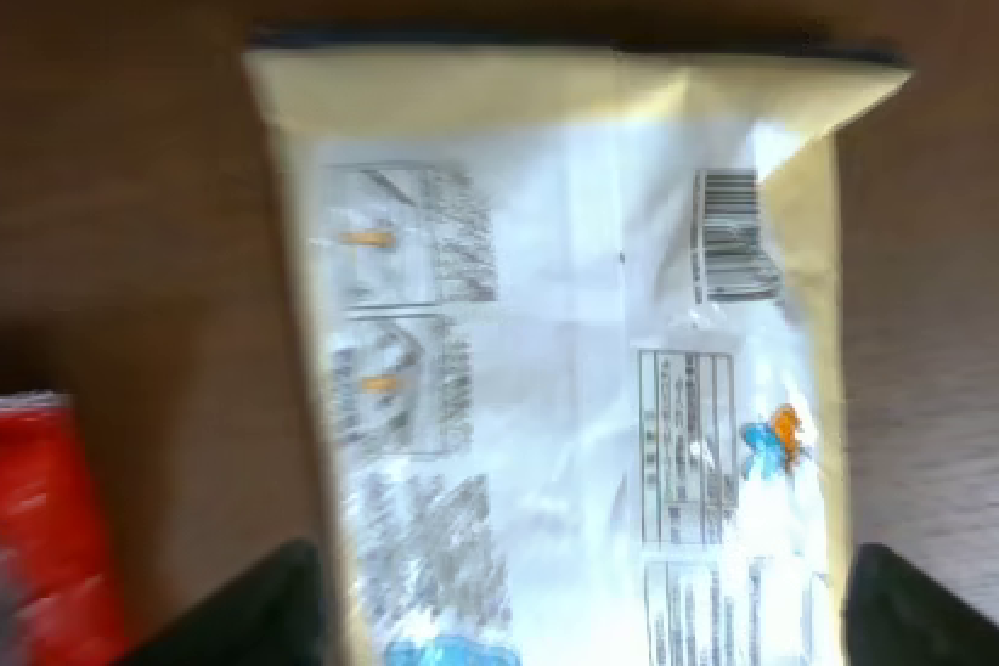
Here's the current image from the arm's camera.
lateral delta fingertips to the barcode @ (718, 212)

Right 29 millimetres.

The barcode @ (718, 212) relative to the end effector axis, up/down, as seen from the wrist camera?

Up 15 millimetres.

Find the left/right offset of the snack bag @ (489, 382) relative to the tips of the gripper.

Left 22 millimetres.

camera to the snack bag @ (489, 382) distance pls

Around 185 millimetres.

So how far away from us is the barcode @ (718, 212) in this picture?

Around 174 millimetres.

